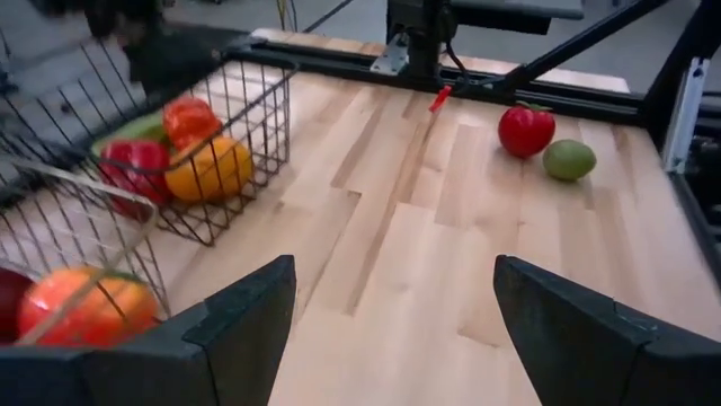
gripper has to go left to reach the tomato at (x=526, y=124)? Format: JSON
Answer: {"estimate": false}
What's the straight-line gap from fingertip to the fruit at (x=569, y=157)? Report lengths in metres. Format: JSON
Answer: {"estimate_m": 0.409}
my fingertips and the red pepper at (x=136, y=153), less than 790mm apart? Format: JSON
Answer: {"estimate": true}
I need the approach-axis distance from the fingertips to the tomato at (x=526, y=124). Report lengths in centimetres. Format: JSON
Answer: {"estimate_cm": 36.8}
